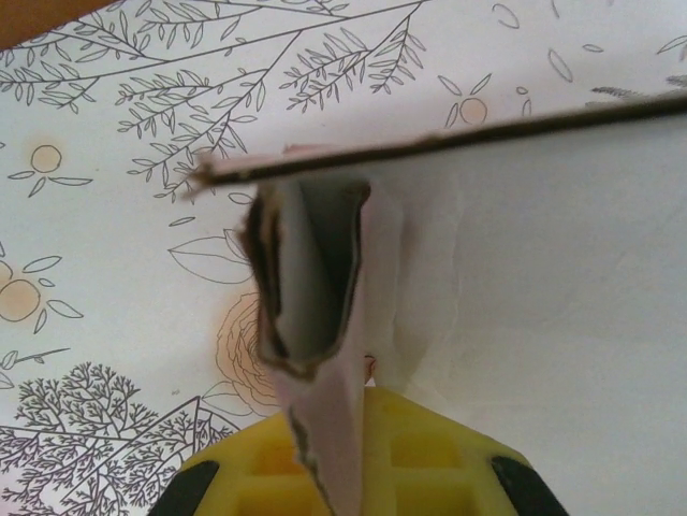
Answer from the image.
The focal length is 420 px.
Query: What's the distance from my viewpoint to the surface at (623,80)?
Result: Roughly 5.6 in from the viewpoint.
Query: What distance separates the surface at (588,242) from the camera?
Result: 5.2 in.
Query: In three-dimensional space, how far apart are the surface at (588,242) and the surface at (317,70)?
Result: Roughly 4.0 in in a straight line.
